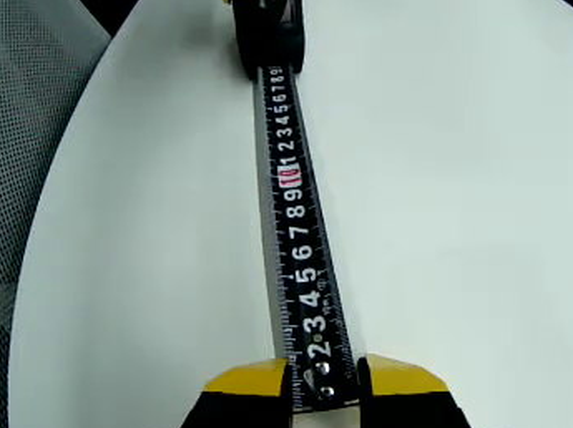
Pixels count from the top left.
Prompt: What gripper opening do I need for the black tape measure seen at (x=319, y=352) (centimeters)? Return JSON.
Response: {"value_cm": 2.1}

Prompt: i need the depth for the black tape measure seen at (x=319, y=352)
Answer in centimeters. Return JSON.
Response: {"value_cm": 11.3}

